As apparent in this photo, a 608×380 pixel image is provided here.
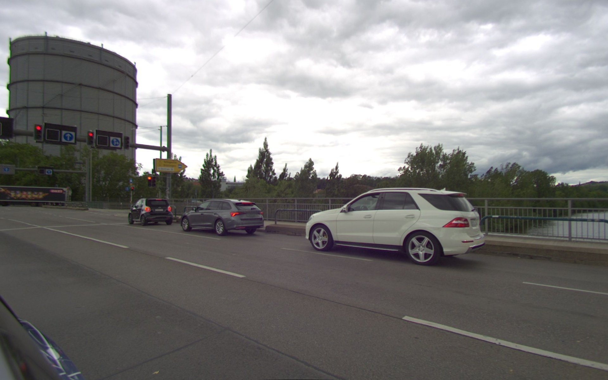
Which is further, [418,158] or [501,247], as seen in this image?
[418,158]

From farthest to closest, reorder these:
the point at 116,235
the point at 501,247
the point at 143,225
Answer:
the point at 143,225 > the point at 116,235 > the point at 501,247

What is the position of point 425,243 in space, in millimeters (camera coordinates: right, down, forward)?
(2768, 1168, 6943)

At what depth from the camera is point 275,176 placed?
3594cm

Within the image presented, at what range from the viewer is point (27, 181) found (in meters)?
68.6

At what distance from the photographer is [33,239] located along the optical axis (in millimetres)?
11840

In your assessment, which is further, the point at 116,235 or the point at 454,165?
the point at 454,165

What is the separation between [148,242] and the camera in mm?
10639

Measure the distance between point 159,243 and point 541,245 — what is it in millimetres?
10965

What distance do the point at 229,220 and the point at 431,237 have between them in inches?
311

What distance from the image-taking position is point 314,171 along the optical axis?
3018 centimetres

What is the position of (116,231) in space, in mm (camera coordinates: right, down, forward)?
(-8730, 1971, 15073)

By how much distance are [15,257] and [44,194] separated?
7244 centimetres

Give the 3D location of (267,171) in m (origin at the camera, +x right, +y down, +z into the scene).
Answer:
(-3.55, -1.90, 35.01)

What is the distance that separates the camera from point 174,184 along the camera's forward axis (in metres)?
33.5

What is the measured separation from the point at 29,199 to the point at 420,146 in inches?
3328

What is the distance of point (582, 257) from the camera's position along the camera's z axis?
729cm

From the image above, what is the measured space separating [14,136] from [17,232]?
8772 mm

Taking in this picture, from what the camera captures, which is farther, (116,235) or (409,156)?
(409,156)

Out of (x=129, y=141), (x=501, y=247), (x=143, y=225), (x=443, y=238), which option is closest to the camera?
(x=443, y=238)

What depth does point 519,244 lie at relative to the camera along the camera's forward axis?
8.19m

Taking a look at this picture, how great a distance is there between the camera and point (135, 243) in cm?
1034

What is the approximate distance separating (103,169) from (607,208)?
90541 millimetres
